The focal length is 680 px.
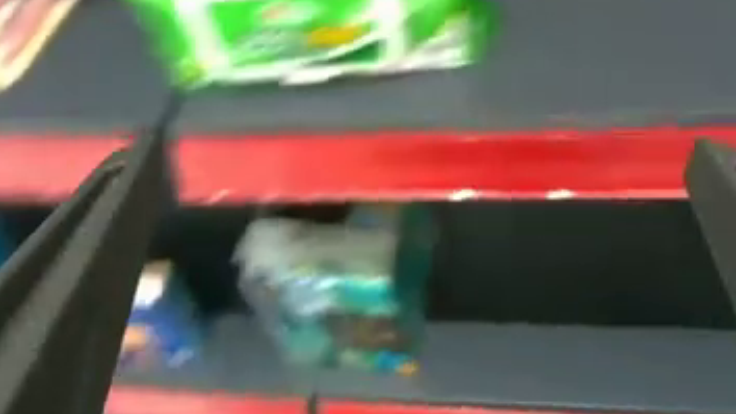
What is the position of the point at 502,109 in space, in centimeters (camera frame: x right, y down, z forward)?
(7.3, -5.3, 37.0)

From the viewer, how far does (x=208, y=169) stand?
0.405 meters

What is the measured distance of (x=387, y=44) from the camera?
374 mm

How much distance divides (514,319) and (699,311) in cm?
19.1

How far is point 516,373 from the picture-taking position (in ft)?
2.254

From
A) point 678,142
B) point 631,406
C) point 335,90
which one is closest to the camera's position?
point 678,142

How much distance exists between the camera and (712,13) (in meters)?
0.396

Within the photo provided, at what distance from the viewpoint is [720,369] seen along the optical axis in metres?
0.667

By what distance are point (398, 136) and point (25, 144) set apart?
23.1 cm

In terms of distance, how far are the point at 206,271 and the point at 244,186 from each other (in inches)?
17.04

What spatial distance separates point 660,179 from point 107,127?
1.045ft

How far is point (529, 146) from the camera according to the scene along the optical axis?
363mm

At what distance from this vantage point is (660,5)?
406 millimetres

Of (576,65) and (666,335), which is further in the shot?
(666,335)

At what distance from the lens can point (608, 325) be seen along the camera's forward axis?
2.329 ft

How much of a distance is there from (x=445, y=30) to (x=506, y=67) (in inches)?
1.79

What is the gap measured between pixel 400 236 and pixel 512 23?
24.2 centimetres

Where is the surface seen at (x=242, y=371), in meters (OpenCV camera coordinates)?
(-0.134, 0.175, 0.729)

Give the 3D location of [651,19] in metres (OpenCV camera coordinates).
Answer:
(0.169, -0.111, 0.399)

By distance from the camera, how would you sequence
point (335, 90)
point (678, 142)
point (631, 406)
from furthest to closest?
point (631, 406) → point (335, 90) → point (678, 142)

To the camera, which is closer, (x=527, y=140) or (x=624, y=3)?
(x=527, y=140)

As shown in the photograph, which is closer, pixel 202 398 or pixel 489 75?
pixel 489 75

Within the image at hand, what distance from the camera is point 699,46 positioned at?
379 mm
